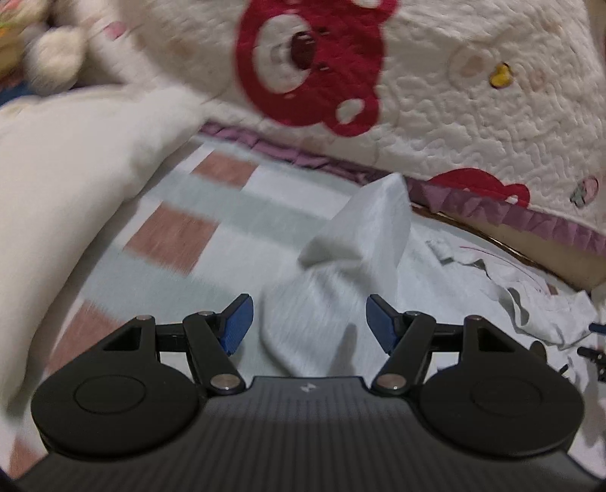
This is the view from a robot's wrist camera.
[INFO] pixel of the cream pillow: x=76, y=182
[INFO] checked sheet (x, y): x=182, y=235
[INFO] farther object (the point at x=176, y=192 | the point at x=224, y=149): the point at x=224, y=149
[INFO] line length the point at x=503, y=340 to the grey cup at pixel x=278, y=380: no grey cup in this image
